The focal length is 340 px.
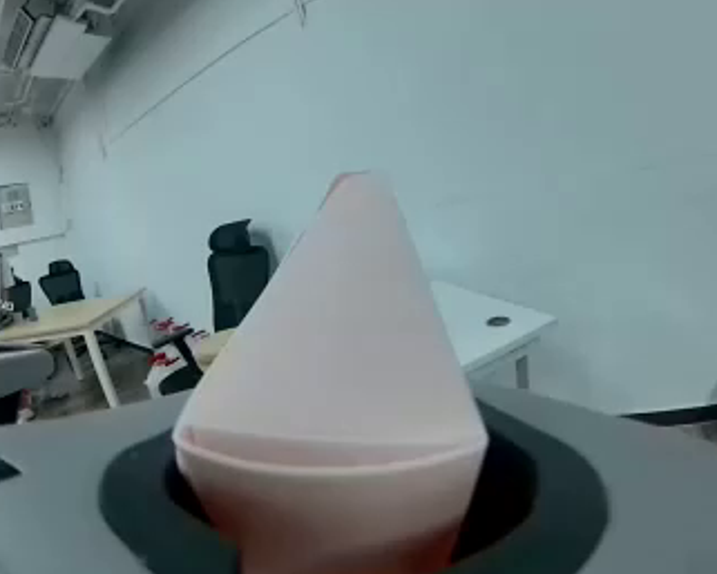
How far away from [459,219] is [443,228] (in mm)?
78

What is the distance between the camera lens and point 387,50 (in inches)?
46.13

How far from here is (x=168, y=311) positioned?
284.3cm

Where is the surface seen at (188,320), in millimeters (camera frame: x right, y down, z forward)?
(-1396, 319, 2687)

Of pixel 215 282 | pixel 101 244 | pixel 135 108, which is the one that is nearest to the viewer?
pixel 215 282

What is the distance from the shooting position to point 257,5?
4.469 feet

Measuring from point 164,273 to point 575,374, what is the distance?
9.613ft

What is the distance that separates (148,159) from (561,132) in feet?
9.163

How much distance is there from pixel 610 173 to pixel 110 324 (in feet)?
17.319

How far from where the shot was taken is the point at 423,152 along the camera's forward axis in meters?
1.284

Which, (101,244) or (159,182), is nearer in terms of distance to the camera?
(159,182)

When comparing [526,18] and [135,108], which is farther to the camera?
[135,108]

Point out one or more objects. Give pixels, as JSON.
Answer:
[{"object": "folder", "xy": [340, 356]}]

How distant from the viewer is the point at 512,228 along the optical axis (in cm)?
123.2

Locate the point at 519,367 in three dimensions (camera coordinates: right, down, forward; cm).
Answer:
(44.6, 23.9, 92.0)

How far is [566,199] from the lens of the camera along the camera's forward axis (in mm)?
1095

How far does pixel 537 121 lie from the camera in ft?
3.390

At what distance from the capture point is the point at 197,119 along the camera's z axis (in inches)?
73.67
